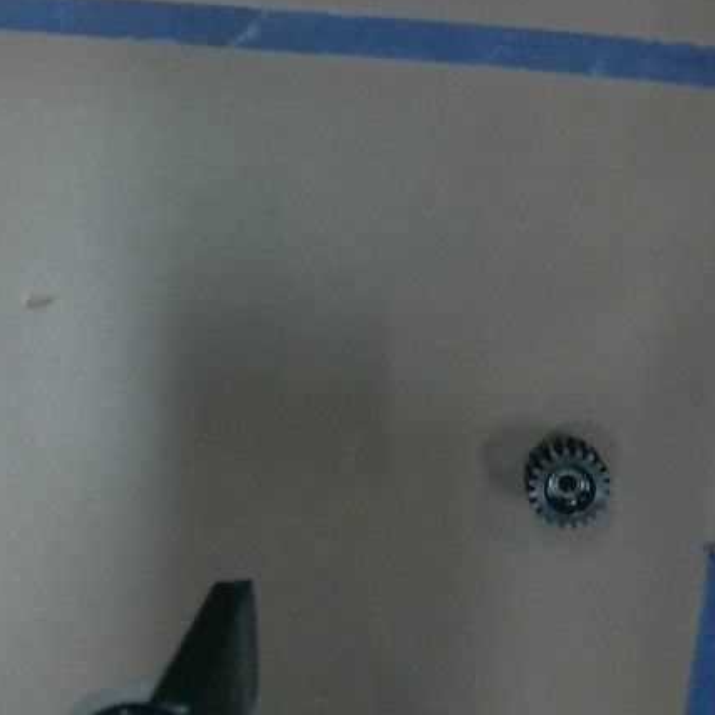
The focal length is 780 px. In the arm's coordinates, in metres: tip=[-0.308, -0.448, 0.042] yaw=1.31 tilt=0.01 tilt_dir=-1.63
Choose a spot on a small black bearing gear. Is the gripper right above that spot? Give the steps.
Small black bearing gear: at (568, 481)
Spot straight below the gripper: (476, 506)
Gap right in the image: about 0.024 m
Gap up in the image: about 0.008 m
Image right, in the arm's axes = (cos(yaw), sin(yaw)) = (cos(1.31), sin(1.31)) = (0.258, 0.966)
Image up, in the arm's axes = (-sin(yaw), cos(yaw)) = (-0.966, 0.258)
Move = gap right * image right + gap up * image up = 0.024 * (0.258, 0.966) + 0.008 * (-0.966, 0.258) = (-0.002, 0.025) m
Goal = tip + move = (-0.308, -0.448) + (-0.002, 0.025) = (-0.310, -0.423) m
Length of the move = sqrt((-0.002)^2 + 0.025^2) = 0.025 m
Lined up (within 0.02 m)? 0.025 >= 0.02, so no
